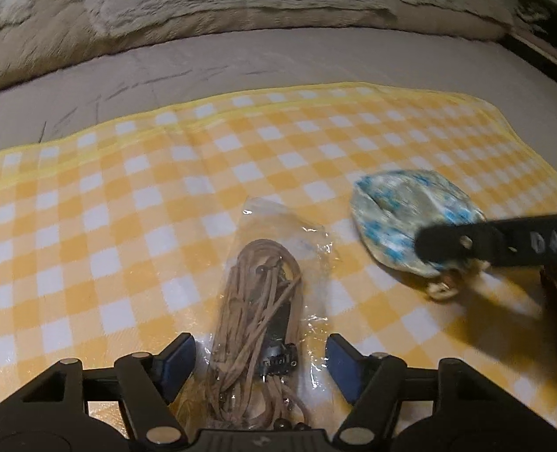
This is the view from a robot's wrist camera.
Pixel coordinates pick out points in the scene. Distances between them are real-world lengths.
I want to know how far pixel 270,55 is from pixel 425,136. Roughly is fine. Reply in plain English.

roughly 0.26 m

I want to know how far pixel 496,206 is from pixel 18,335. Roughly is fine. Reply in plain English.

roughly 0.39 m

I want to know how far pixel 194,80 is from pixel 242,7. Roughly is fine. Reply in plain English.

roughly 0.30 m

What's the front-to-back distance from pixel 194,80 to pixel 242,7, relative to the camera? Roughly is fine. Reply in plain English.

0.16 m, approximately.

